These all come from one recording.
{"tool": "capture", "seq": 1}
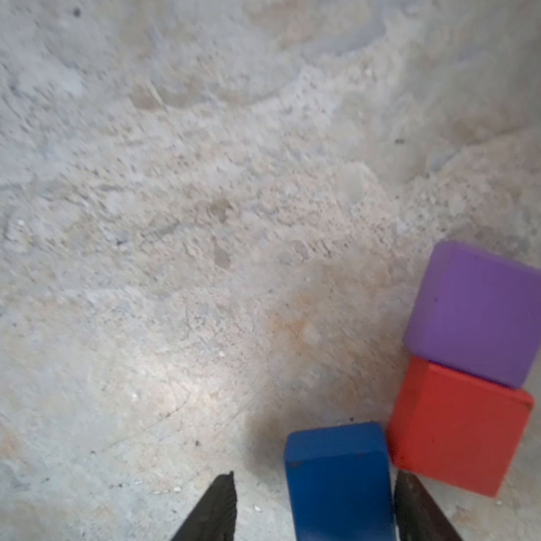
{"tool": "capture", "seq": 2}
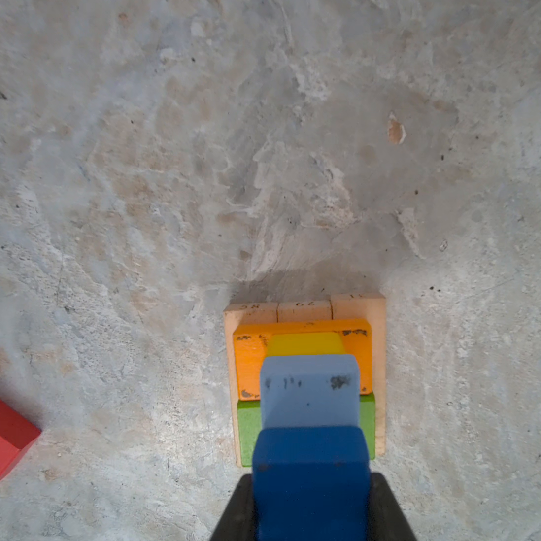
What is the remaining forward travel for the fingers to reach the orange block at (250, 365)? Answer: 0.053 m
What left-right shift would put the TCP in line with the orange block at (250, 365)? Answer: left by 0.026 m
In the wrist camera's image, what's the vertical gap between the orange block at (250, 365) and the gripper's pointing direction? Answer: up by 0.003 m
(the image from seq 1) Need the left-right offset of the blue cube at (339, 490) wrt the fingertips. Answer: right by 0.008 m
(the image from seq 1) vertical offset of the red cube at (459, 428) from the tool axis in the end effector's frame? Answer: up by 0.019 m
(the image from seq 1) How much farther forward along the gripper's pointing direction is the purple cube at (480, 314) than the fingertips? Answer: 0.013 m
